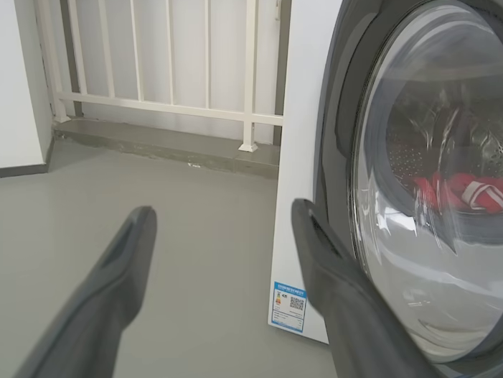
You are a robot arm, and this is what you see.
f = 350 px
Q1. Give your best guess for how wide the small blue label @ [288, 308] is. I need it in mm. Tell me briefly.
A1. The estimated width of the small blue label @ [288, 308] is 65 mm.

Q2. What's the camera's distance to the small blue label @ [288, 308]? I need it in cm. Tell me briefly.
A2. The depth of the small blue label @ [288, 308] is 64.1 cm.

